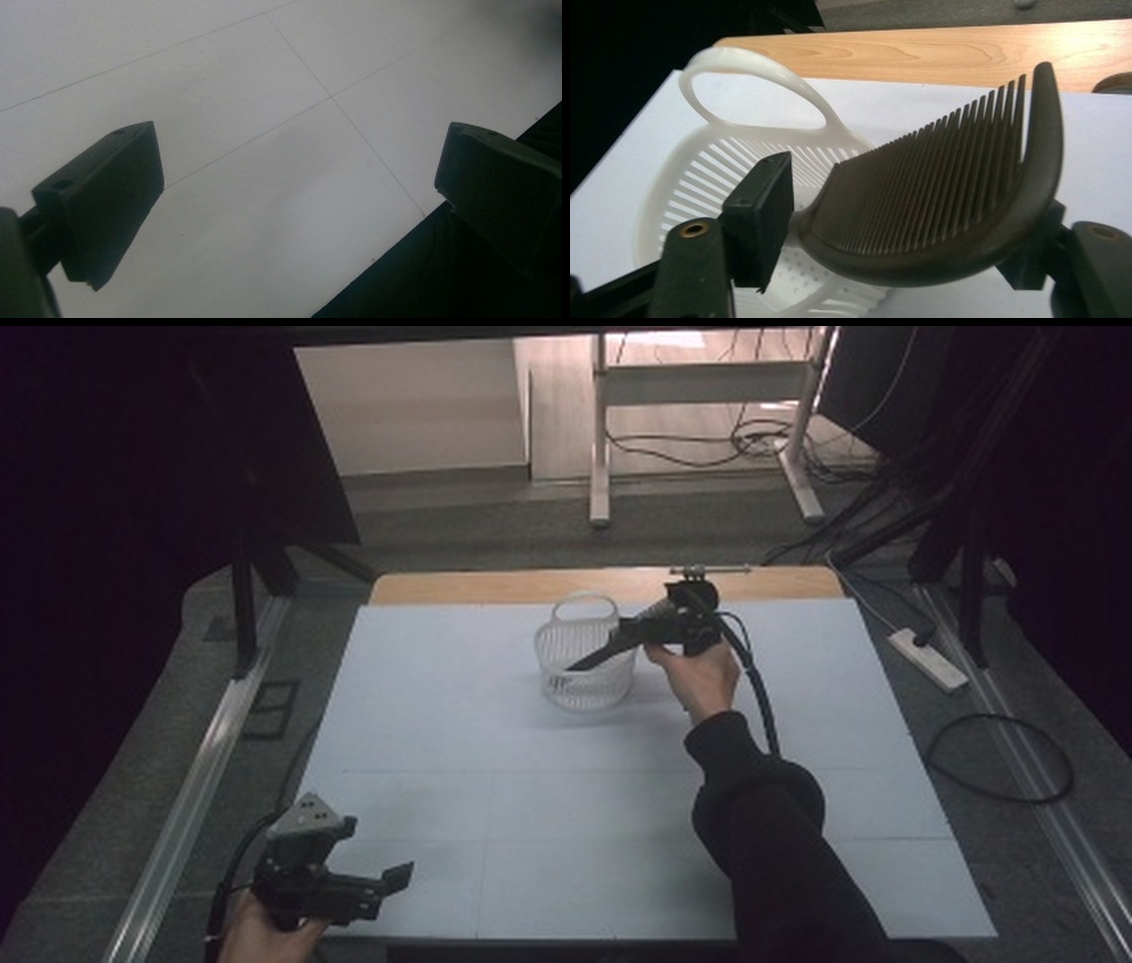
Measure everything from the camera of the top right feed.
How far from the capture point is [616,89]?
0.958m

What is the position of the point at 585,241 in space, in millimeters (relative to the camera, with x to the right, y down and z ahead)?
(-290, 91, 313)

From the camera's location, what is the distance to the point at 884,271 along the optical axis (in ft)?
0.237

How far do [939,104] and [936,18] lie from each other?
1.221m

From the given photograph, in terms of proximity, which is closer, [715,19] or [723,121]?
[723,121]

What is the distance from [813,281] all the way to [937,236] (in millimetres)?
158

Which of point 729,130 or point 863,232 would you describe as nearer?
point 863,232

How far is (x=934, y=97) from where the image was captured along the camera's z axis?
24.5 cm

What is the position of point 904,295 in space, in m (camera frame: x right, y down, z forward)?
(0.033, 0.084, 0.177)

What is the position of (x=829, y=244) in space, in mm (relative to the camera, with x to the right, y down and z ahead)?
(-8, 31, 104)

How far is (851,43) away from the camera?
14.10 inches

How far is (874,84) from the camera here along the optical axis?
0.910 ft

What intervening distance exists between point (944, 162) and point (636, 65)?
1.254 metres

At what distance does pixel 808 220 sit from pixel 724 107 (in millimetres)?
274

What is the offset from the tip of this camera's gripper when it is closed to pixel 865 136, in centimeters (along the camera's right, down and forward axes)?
(0.4, -2.6, 13.8)

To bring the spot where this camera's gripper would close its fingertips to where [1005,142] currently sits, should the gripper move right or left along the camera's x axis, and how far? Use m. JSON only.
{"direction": "right", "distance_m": 0.024}

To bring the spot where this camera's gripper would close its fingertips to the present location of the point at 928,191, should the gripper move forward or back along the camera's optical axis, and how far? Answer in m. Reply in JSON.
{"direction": "back", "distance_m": 0.037}

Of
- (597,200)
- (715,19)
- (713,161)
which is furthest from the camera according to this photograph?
(715,19)

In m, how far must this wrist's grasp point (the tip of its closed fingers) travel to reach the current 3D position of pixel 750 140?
0.096

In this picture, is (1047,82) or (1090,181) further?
(1090,181)

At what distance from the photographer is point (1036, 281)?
0.074m

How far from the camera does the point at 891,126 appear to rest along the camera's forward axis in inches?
9.66

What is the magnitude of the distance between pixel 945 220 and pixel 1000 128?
0.025 metres

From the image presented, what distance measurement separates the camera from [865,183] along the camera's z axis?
0.360ft

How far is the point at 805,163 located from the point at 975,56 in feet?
0.674

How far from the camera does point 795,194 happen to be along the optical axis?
0.235 metres

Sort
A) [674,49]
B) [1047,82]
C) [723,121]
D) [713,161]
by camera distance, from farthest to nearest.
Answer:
[674,49], [713,161], [723,121], [1047,82]
